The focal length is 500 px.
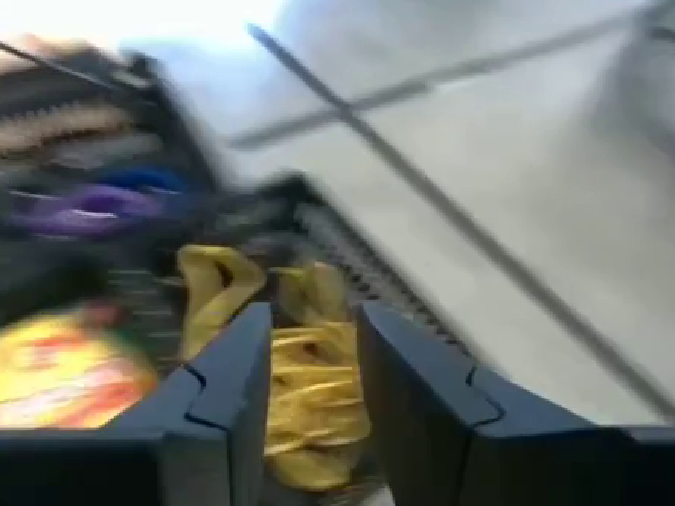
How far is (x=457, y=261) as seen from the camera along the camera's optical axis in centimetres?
155.7

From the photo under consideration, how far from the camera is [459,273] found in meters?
1.526

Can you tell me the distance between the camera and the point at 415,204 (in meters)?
1.679

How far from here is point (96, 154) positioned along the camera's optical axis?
0.319m

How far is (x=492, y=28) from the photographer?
255.8 centimetres

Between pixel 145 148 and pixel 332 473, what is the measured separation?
239mm

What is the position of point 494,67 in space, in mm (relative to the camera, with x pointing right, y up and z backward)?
(701, 837, -2329)

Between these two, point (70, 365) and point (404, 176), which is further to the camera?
point (404, 176)

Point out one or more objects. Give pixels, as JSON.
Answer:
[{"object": "yellow rubber bands", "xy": [310, 409]}]

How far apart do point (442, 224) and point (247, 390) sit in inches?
63.60

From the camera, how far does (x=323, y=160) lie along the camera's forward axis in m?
1.713

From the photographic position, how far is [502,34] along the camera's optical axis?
2.544m

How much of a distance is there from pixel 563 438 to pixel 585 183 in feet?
6.843

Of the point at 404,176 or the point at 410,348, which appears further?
the point at 404,176

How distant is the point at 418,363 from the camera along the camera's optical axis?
79mm

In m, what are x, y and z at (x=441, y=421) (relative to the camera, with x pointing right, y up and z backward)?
(0.014, -0.022, -0.068)

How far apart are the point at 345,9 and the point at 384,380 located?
101.19 inches
